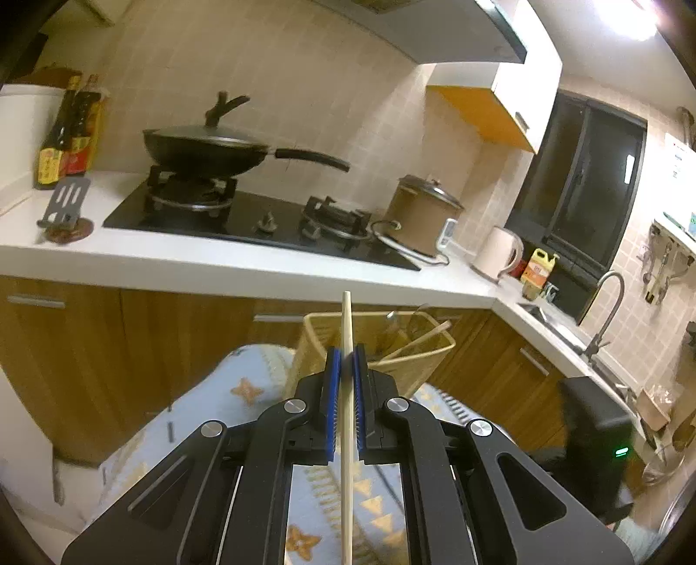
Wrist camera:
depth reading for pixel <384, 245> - 0.795 metres
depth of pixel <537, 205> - 1.284 metres
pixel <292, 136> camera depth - 0.814 metres
